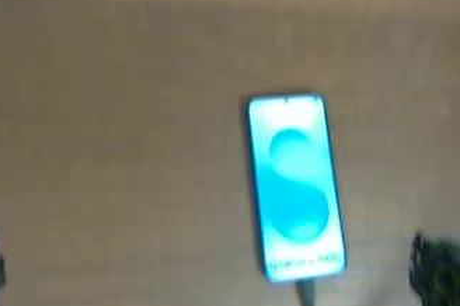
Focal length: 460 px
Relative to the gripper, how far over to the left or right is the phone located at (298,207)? Right: 7.2 centimetres
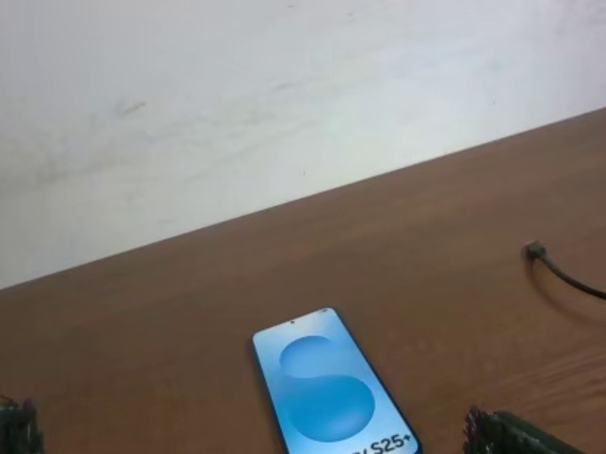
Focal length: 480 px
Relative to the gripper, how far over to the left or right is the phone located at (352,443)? Right: 5.3 centimetres
